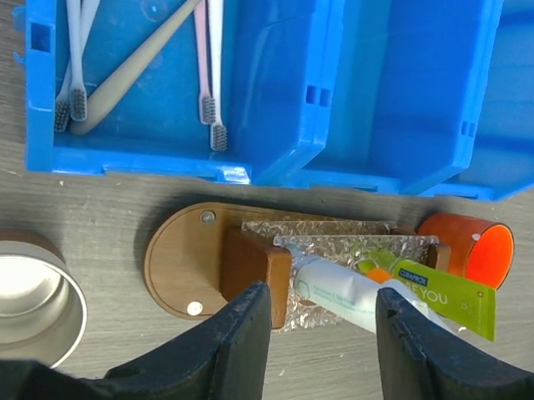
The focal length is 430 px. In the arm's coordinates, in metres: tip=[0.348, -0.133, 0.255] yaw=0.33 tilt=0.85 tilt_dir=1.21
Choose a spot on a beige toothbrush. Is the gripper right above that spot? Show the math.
Beige toothbrush: at (107, 95)
Going straight down, the gripper lands at: (147, 203)
Gap right in the image ≈ -0.024 m
Gap up in the image ≈ 0.079 m
Image right, in the arm's axes = (cos(yaw), sin(yaw)) = (cos(0.33), sin(0.33)) = (0.946, 0.324)
Image up, in the arm's axes = (-sin(yaw), cos(yaw)) = (-0.324, 0.946)
Move = gap right × image right + gap up × image up = -0.024 × (0.946, 0.324) + 0.079 × (-0.324, 0.946) = (-0.048, 0.067) m
New position = tip + move = (0.348, -0.133) + (-0.048, 0.067) = (0.300, -0.066) m
Distance to move = √((-0.048)² + 0.067²) = 0.082 m
Lined up (within 0.02 m)? 0.082 ≥ 0.02, so no
